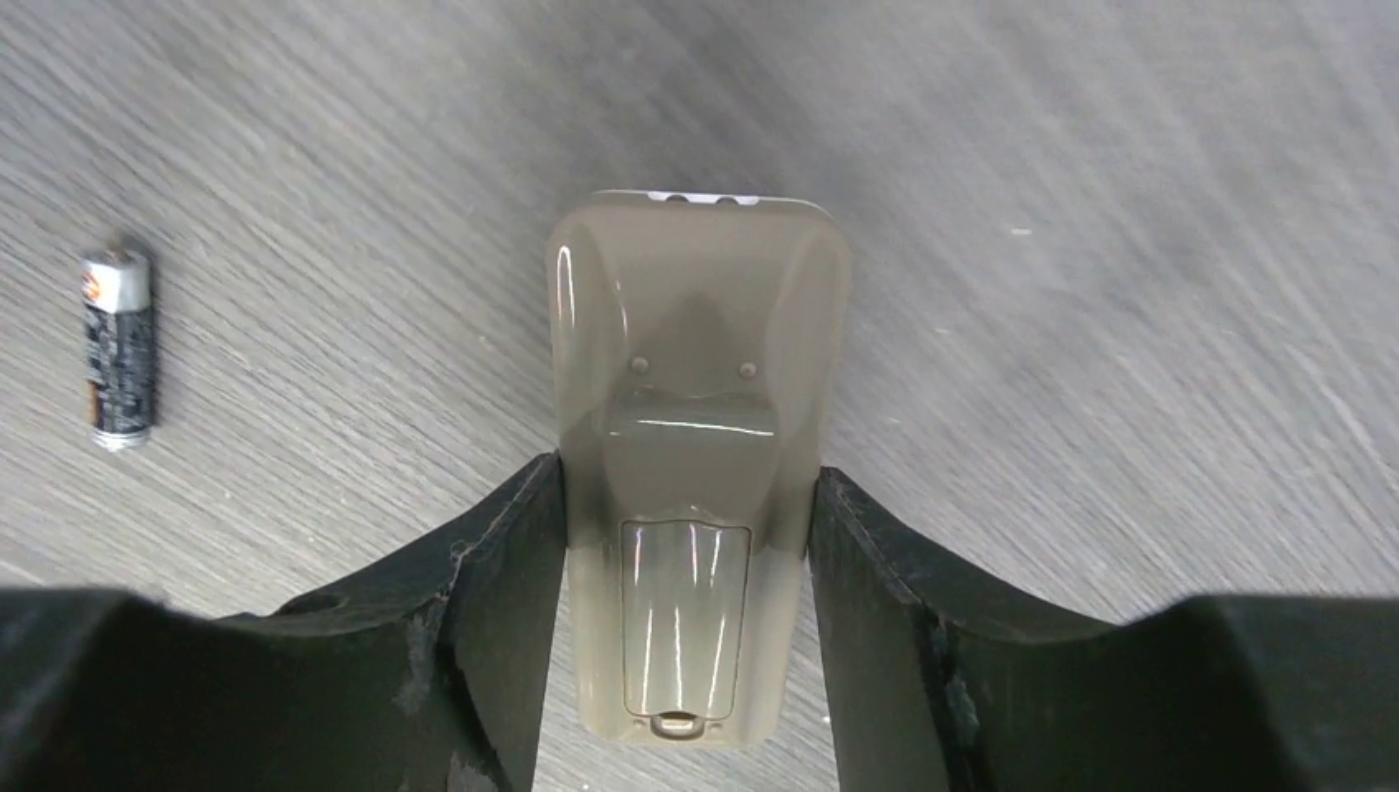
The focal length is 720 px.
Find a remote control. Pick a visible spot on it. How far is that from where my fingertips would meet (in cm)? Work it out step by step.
Where the fingertips would meet: pixel (688, 479), depth ≈ 14.9 cm
Remote control: pixel (700, 414), depth ≈ 12.5 cm
Forward = object depth - fingertip depth = 12.5 - 14.9 = -2.4 cm
Right of the fingertips ≈ 0.2 cm
Down from the fingertips ≈ -1.4 cm
Distance = √(forward² + right² + down²) = √((-2.4)² + 0.2² + (-1.4)²) = 2.8 cm
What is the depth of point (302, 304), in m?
0.148
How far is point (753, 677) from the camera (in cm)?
15.4
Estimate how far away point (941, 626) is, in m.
0.068
